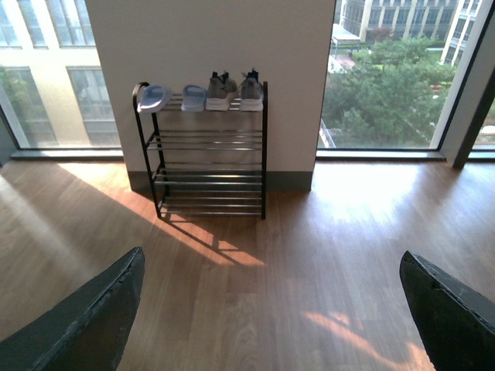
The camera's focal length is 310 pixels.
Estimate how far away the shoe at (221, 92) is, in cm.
111.2
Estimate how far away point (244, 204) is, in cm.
139.2
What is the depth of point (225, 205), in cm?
137.8
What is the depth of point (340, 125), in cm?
171.8
